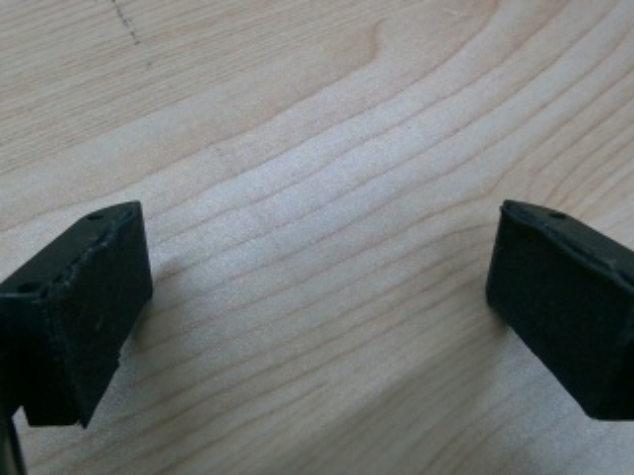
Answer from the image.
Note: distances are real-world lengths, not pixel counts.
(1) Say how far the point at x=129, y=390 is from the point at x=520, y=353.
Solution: about 8.8 centimetres
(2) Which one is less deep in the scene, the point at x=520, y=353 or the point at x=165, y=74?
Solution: the point at x=520, y=353
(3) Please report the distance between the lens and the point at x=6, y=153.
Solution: about 11.3 centimetres
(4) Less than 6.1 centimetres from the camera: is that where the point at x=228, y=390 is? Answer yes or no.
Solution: no
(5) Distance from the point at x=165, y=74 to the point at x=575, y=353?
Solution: about 12.5 centimetres
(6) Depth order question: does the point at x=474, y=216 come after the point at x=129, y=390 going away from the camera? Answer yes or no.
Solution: yes
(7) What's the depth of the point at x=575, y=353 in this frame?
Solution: about 7.2 centimetres
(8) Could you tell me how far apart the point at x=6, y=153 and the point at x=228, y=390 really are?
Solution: about 8.9 centimetres
